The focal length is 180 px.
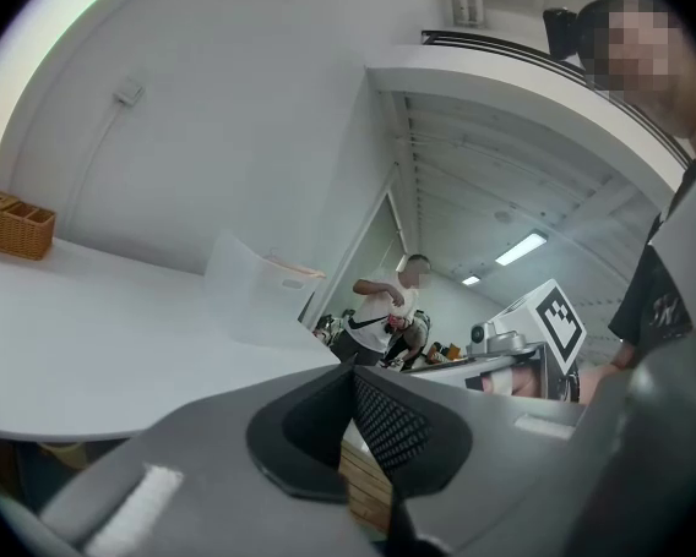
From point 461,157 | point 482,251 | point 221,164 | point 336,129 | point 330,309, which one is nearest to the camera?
point 221,164

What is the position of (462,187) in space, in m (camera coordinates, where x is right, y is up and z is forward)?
(1.560, 1.242, 2.127)

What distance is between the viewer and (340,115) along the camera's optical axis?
1.040m

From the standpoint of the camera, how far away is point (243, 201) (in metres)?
0.837

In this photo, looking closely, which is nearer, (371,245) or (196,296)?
(196,296)

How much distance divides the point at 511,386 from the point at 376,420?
0.104 metres

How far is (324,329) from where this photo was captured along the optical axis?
2.629 m

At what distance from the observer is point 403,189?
2.507 meters

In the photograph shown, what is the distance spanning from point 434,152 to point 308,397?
2.588 meters

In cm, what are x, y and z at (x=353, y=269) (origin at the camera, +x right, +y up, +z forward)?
(8.6, 13.5, 288.9)

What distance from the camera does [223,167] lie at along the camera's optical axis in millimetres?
667

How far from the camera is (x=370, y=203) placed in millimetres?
2062

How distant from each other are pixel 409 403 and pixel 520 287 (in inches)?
211.42

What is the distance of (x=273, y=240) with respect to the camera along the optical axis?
3.748 feet

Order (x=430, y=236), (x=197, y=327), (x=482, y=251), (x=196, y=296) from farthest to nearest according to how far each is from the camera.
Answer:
1. (x=430, y=236)
2. (x=482, y=251)
3. (x=196, y=296)
4. (x=197, y=327)

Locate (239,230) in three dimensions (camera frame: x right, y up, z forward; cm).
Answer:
(-58.3, 25.6, 89.9)

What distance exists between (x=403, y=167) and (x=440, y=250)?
3.121 m

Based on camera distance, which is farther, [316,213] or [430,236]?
[430,236]

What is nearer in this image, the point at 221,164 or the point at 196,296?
the point at 196,296

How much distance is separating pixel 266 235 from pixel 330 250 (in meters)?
0.795

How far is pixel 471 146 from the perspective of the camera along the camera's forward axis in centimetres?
142.4

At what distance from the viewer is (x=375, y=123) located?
1.386 meters

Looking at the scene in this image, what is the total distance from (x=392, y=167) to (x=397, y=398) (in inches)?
100.69
